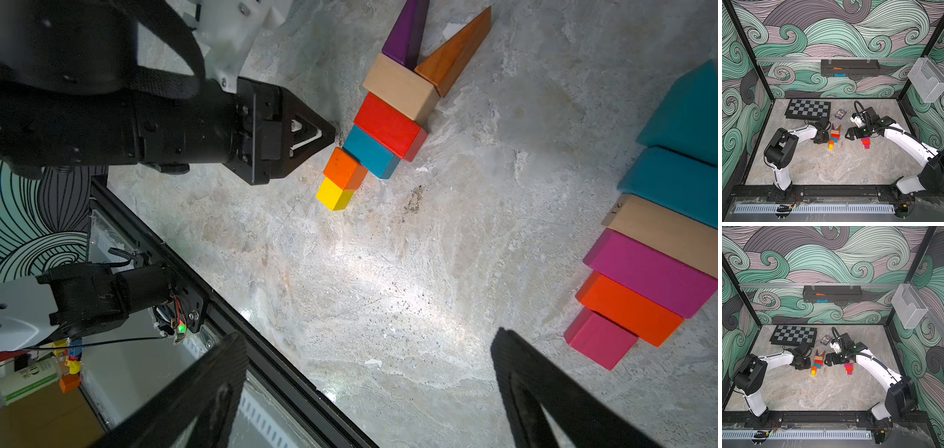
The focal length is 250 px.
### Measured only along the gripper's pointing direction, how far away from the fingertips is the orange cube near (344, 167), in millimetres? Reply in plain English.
177 mm along the approach axis.

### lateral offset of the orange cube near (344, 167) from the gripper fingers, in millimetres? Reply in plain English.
About 22 mm left, I think.

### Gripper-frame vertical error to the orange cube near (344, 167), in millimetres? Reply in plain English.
Go 23 mm up.

